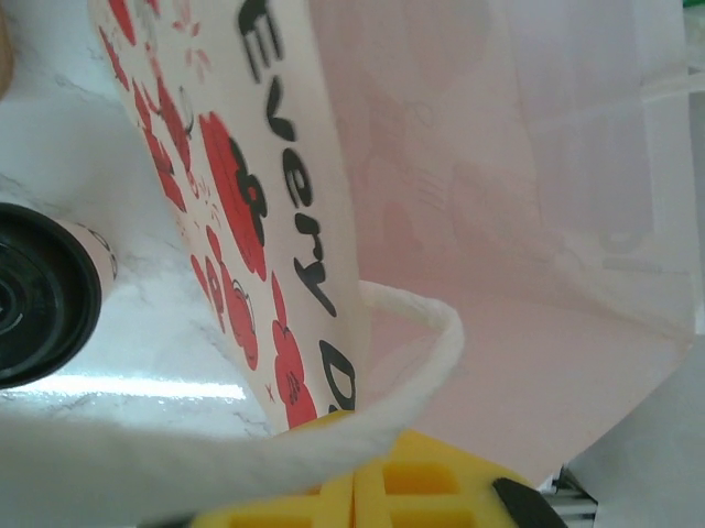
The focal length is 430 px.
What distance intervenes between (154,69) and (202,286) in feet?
0.566

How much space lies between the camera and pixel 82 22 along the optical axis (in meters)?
0.285

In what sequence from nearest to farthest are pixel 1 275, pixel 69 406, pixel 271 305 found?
pixel 271 305, pixel 1 275, pixel 69 406

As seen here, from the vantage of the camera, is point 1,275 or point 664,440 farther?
point 664,440

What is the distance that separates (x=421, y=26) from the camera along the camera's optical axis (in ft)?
1.004

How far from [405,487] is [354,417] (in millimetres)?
17

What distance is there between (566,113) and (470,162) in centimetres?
7.8

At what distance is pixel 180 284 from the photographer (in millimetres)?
327

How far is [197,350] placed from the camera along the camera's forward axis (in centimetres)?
33.7

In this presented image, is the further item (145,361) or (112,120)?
(145,361)

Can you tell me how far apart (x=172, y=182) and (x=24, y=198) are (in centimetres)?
12.5

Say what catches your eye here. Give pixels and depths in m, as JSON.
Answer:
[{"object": "marble-patterned counter", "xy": [133, 331], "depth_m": 0.322}, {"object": "paper bag", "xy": [277, 210], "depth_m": 0.108}, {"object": "takeout coffee", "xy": [33, 298], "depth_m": 0.193}]

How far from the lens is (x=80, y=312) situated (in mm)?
208

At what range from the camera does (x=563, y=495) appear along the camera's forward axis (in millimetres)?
482

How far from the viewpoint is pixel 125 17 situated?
182 millimetres

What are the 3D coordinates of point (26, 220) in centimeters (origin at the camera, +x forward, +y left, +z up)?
(19.8, 15.0, 2.2)

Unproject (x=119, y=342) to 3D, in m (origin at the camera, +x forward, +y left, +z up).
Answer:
(0.321, 0.173, -0.056)

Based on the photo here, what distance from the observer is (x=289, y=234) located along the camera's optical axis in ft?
0.347
